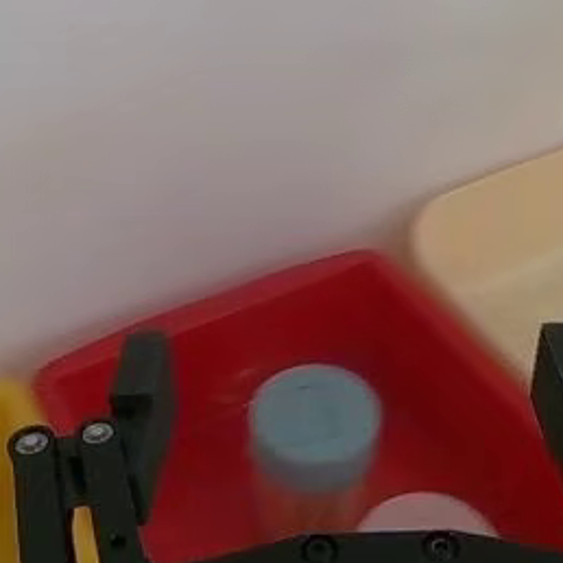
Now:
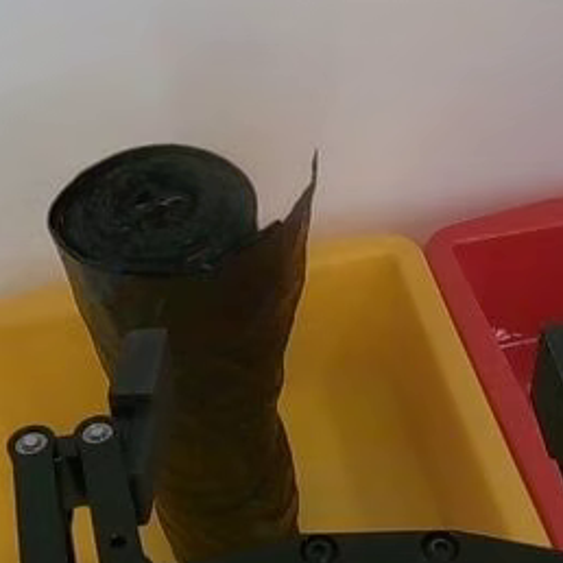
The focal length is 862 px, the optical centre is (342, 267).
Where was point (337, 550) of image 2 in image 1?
on the gripper
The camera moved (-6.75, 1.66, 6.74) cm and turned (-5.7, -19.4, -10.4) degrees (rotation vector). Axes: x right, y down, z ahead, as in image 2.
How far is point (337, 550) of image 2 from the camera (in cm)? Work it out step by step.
Same point in image 1: it moves with the camera, so can't triangulate
Estimated depth ≈ 12.3 cm
